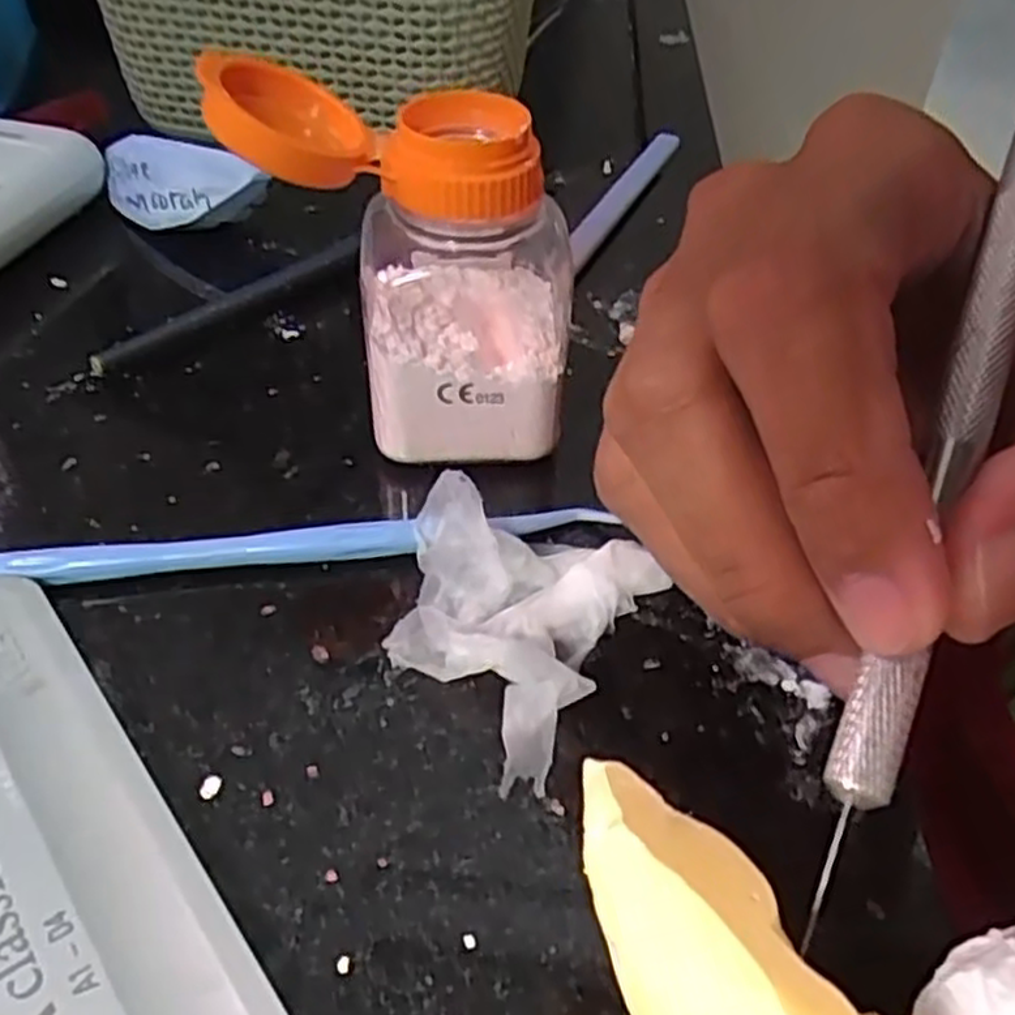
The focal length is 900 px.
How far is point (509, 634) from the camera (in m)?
0.16
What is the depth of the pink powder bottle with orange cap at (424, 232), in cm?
18.3
